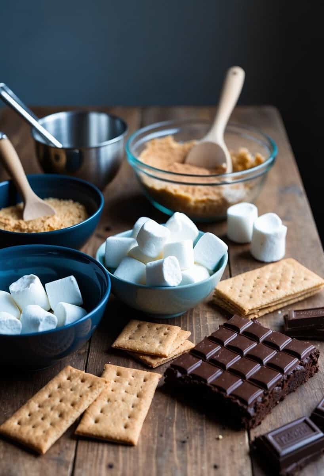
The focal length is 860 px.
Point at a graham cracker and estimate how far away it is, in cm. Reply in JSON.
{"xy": [268, 287], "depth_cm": 99.5}
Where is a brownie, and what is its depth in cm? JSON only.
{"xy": [244, 369], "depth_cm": 85.4}
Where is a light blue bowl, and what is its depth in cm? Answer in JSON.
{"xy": [162, 294], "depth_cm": 92.1}
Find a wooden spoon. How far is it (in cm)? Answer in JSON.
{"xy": [214, 137], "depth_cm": 121.4}
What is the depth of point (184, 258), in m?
0.931
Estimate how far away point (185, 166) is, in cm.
120.6
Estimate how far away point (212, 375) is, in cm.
85.0
